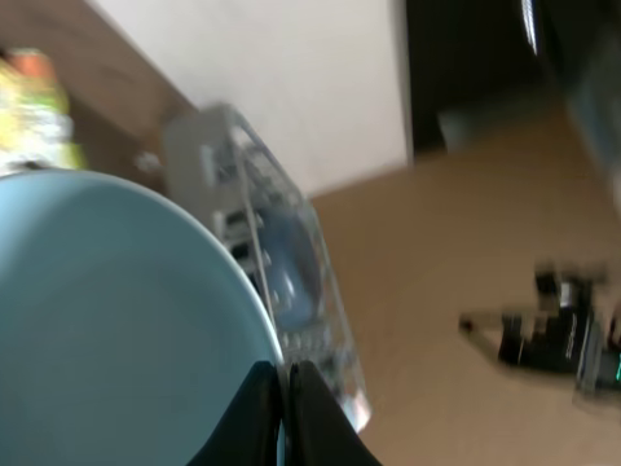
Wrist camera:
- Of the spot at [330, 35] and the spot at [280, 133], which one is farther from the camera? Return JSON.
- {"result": "spot at [280, 133]"}
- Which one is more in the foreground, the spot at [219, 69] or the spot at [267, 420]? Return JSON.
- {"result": "spot at [267, 420]"}
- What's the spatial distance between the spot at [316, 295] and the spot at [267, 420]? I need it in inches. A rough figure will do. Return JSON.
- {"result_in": 24}
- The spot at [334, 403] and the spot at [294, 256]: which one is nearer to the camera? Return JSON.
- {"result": "spot at [334, 403]"}
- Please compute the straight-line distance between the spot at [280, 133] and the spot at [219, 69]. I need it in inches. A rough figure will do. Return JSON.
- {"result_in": 10}
